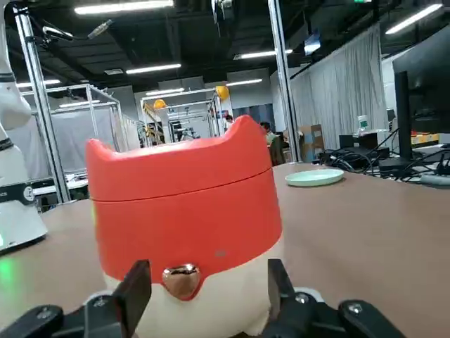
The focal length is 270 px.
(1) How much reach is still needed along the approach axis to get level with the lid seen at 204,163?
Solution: About 1.5 inches, forward only.
